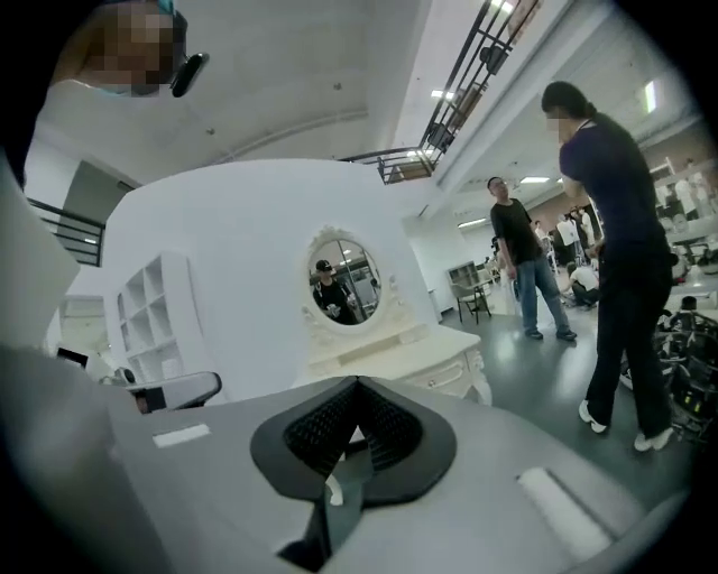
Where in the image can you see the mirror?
(343,280)

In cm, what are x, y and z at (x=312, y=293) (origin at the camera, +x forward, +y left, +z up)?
(104.1, 30.0, -1.6)

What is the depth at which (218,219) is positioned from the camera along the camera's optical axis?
1000 millimetres

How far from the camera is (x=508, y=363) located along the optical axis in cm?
130.0

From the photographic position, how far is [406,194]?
9.297 feet

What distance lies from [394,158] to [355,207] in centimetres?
283.1

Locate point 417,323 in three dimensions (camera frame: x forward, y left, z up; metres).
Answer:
(0.950, -0.336, -0.191)

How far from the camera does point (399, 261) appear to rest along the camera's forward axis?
1075 millimetres

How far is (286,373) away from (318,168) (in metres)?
1.465

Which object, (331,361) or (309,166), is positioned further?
(309,166)

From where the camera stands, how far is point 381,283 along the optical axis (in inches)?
41.34

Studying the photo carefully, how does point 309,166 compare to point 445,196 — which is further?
point 445,196

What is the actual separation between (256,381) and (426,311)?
4.047 feet

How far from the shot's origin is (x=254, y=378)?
95.6 centimetres

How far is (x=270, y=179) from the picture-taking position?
1054mm

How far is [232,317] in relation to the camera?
979mm

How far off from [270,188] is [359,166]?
0.685 metres

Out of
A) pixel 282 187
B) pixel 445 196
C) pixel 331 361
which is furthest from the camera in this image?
pixel 445 196
